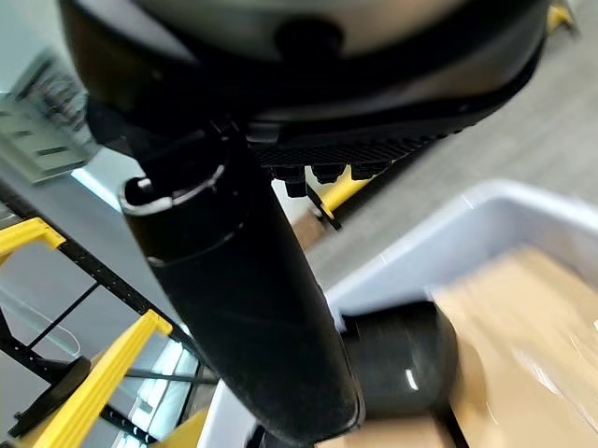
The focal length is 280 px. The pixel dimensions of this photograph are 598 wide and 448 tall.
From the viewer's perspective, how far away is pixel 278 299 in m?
0.062

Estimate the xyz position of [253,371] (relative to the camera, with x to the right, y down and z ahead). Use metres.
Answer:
(-0.011, 0.034, 0.069)

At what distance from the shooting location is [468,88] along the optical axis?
0.049 metres

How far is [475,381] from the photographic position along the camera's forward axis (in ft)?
0.984

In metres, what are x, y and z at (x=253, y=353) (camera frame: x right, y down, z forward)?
(-0.010, 0.028, 0.066)

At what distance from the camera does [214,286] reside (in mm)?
58

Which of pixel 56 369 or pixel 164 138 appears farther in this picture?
pixel 56 369

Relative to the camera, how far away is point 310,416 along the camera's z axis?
0.077 m

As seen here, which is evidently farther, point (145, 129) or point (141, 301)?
point (141, 301)

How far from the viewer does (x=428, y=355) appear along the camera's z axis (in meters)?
0.300

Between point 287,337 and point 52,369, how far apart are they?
101.6cm

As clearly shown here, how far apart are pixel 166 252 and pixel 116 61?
0.033m

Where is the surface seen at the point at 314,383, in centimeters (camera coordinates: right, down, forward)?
(0.4, 3.9, 7.3)

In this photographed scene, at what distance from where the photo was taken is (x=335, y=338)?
77 millimetres

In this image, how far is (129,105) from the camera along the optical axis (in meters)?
0.048

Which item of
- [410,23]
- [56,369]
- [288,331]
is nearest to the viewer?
[410,23]

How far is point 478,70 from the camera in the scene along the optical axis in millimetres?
47

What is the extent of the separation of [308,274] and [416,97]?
4.3 cm

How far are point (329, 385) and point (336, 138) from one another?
62mm

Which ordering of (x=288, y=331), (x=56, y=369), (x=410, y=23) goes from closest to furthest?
(x=410, y=23)
(x=288, y=331)
(x=56, y=369)

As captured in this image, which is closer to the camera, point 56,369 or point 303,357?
point 303,357
